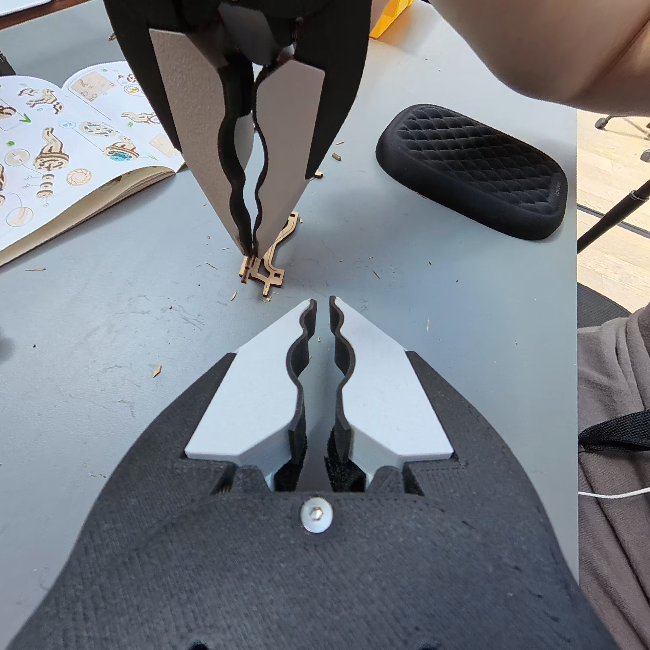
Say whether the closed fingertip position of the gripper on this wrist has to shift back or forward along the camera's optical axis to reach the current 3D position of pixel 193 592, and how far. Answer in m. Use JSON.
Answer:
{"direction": "back", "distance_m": 0.111}

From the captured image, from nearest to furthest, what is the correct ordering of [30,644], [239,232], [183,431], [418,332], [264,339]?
[30,644] < [183,431] < [264,339] < [239,232] < [418,332]

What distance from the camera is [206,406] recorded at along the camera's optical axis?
7.6cm

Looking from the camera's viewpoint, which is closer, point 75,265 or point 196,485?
point 196,485

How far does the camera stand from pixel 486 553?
0.149 feet

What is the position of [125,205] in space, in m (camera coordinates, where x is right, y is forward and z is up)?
(-0.143, 0.195, 0.085)

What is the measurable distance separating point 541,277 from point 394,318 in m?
0.142

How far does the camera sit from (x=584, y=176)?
1.651 meters

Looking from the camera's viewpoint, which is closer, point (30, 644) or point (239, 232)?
point (30, 644)

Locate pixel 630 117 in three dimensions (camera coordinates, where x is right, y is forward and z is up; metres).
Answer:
(2.356, 2.100, 1.594)

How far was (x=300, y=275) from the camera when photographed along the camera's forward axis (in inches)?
7.57

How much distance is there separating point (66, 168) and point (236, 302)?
0.482 ft

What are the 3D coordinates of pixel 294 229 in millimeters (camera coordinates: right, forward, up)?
(-23, 203, 71)

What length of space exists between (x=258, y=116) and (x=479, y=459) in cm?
14.2

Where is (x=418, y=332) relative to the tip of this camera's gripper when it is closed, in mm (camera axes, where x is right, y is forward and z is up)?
(65, 33, -19)

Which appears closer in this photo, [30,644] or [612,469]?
[30,644]

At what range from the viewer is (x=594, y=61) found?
0.675 ft

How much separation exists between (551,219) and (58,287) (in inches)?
14.38

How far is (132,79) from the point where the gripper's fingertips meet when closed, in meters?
0.285

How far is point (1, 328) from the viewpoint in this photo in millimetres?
147

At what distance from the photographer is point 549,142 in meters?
0.325

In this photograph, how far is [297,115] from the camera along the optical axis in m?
0.112

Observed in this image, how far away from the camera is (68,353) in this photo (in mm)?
147

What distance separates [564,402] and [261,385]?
8.01 inches

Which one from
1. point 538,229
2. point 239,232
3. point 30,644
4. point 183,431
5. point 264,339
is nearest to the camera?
point 30,644

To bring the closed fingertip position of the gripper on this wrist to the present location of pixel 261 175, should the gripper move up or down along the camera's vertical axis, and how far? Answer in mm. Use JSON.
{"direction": "up", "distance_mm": 58}

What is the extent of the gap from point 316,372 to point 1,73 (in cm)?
35.2
